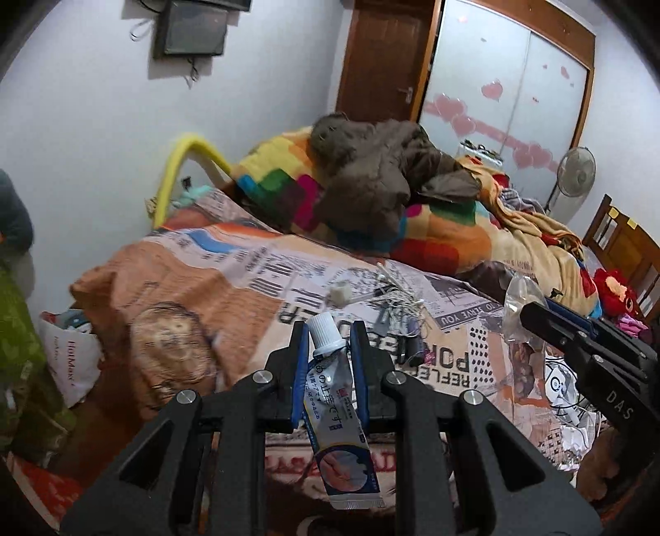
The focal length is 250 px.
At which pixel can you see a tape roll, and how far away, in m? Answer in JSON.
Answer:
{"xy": [340, 292], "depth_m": 0.411}

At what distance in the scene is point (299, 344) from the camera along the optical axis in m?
0.097

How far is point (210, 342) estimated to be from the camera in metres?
0.331

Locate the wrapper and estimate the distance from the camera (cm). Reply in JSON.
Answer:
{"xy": [517, 307], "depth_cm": 13.7}

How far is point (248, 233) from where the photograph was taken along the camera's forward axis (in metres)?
0.548

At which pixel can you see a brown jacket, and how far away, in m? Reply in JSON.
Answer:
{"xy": [371, 181], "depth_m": 0.491}

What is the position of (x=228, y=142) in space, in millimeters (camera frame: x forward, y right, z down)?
(1363, -638, -776)

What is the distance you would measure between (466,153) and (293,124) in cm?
148.7

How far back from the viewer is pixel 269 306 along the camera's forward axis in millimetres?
404

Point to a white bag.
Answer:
(70, 363)

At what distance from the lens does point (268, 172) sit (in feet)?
2.430

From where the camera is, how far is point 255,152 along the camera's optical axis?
0.796 m

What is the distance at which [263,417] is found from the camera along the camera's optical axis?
2.48 inches

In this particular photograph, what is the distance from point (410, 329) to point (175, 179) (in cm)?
125.1

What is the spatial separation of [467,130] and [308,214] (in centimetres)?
185.1

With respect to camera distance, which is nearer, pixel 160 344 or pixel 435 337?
pixel 160 344

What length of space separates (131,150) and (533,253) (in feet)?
5.063

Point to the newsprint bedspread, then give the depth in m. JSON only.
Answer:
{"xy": [231, 288], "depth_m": 0.417}

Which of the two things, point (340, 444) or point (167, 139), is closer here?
point (340, 444)

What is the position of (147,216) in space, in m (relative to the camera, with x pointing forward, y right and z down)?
(0.994, -0.904, -0.246)

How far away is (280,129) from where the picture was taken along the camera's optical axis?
72.83 inches

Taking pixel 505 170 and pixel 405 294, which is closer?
pixel 405 294
